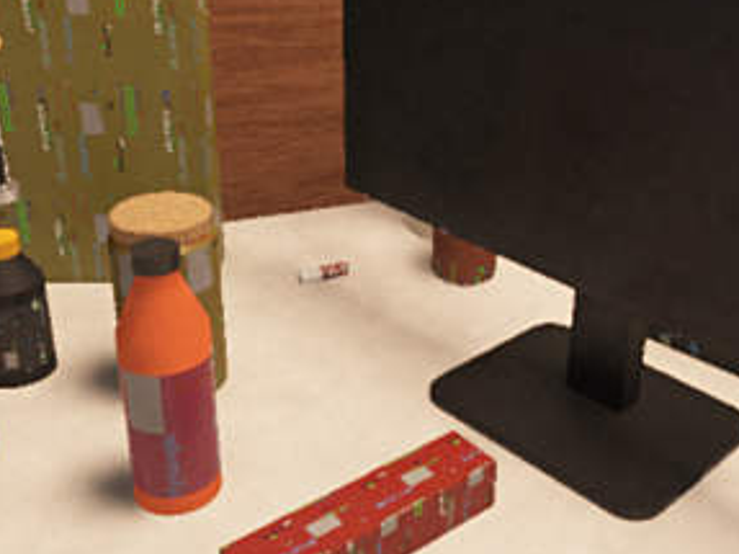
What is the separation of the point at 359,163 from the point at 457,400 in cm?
24.7

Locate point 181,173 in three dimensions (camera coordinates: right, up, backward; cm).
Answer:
(-17.2, 9.6, -91.0)

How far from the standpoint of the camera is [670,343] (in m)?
0.84

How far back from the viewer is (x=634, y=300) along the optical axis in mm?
679

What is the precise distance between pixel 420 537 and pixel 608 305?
0.713 ft

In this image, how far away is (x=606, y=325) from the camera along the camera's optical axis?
721mm

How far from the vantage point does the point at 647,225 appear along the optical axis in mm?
649

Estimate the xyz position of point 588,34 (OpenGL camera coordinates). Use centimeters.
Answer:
(15.1, 16.6, -63.7)

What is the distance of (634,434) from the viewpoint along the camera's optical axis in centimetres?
71.6

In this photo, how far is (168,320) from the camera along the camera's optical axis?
0.61m

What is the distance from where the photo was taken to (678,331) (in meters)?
0.66

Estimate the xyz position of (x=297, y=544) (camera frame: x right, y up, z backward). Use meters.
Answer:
(-0.041, -0.157, -0.585)

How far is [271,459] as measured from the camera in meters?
0.72

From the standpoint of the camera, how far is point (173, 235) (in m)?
0.71
